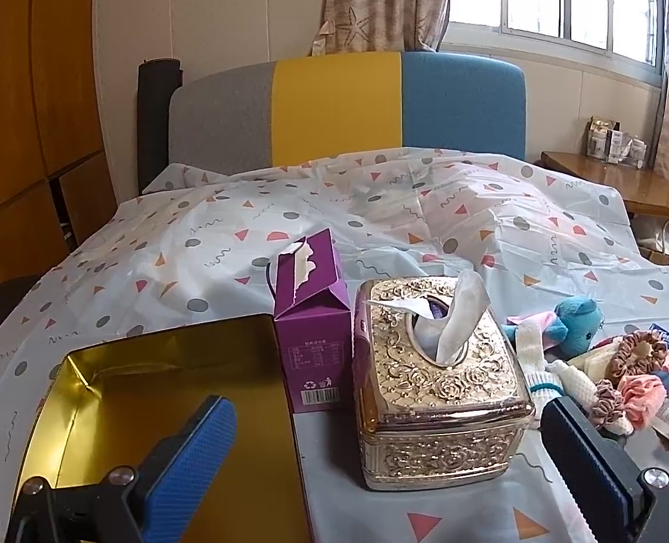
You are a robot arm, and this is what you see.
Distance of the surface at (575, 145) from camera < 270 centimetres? Yep
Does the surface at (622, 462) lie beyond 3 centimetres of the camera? Yep
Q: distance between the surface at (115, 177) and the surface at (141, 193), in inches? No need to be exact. 16 inches
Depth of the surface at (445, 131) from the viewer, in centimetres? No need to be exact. 96 centimetres
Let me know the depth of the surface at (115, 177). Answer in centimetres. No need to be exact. 143 centimetres
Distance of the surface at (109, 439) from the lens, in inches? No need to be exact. 12 inches
